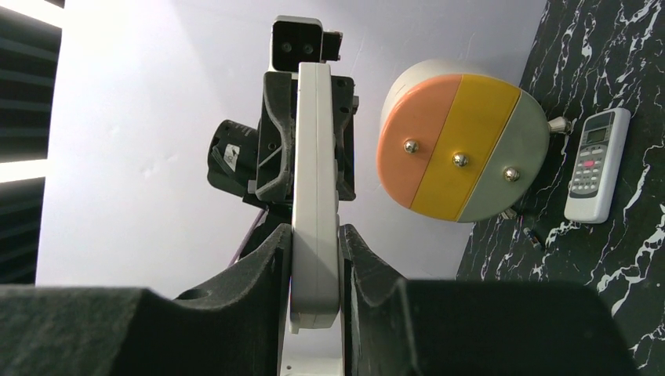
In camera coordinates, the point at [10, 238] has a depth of 208.9 centimetres.
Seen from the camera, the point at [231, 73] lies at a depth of 70.5 centimetres.
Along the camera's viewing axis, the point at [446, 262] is 75.1 centimetres out.
